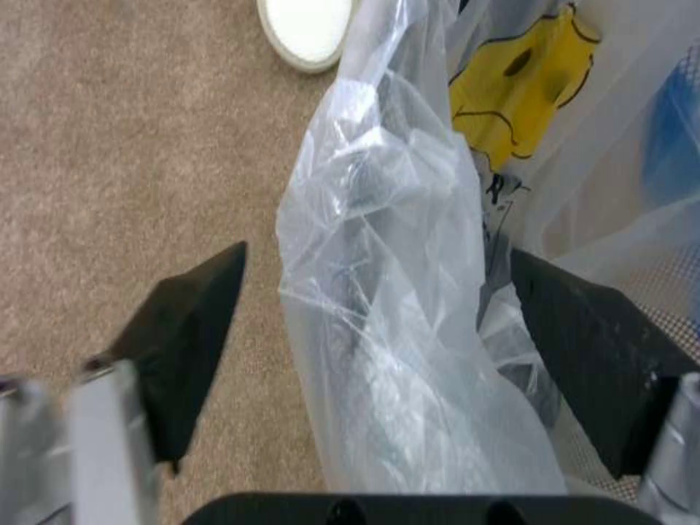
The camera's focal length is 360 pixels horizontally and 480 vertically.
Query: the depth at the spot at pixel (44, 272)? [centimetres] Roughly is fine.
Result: 35 cm
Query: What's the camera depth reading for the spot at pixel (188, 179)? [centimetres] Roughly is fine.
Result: 38 cm
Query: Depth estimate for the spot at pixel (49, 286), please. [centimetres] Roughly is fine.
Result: 35 cm
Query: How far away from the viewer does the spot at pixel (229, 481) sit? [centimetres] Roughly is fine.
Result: 32 cm
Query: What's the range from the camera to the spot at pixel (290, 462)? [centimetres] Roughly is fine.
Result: 33 cm
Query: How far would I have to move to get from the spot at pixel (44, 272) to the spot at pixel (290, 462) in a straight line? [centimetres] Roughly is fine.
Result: 29 cm
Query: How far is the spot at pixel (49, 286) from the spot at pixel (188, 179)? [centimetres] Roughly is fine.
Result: 16 cm
